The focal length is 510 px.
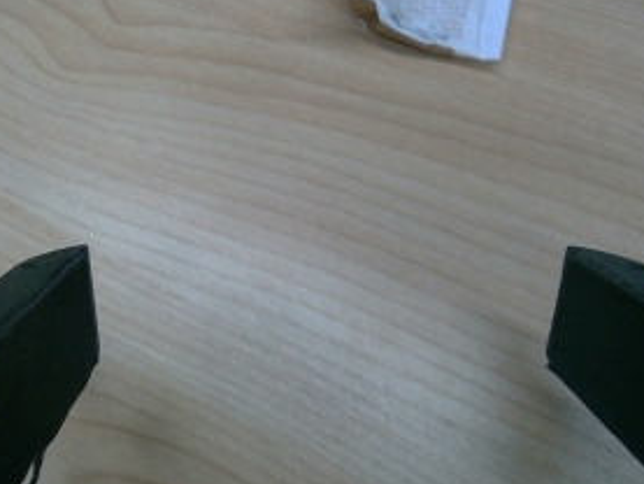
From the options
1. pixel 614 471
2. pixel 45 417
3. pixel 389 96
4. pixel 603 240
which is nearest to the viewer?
pixel 45 417

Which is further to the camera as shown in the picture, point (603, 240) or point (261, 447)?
point (603, 240)

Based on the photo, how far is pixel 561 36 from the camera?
15.7cm

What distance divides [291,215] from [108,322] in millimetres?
53

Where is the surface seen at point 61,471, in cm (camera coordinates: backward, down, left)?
(-10.5, 4.9, 5.6)

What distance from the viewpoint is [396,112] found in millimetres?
146

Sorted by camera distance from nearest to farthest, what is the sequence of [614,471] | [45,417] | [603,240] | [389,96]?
[45,417] < [614,471] < [603,240] < [389,96]

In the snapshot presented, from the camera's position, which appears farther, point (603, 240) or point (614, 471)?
point (603, 240)

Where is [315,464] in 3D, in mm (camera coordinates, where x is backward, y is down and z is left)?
(-105, 46, 2)

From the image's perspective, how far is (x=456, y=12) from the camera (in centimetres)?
15.9

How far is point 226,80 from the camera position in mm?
153

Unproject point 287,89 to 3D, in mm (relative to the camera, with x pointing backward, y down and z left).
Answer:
(-151, -46, 11)

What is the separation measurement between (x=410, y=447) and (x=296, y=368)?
29 millimetres

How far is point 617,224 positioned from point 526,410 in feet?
0.172

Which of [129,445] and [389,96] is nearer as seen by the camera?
[129,445]

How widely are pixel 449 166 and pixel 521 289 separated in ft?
0.121

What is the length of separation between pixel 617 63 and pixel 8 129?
0.182 m

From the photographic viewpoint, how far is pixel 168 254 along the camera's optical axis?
0.127 metres

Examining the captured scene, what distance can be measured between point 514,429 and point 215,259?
3.03 inches

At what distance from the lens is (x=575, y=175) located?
13.5 cm

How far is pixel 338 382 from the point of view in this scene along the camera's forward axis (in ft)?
0.369

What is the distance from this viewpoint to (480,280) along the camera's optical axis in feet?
0.403

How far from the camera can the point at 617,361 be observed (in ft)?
0.264
